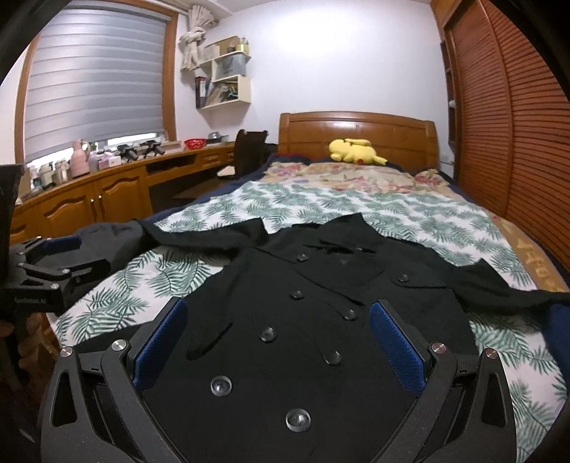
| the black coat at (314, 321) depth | 12 inches. |
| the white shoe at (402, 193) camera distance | Can't see any white shoe. |
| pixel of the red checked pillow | Not in the image. |
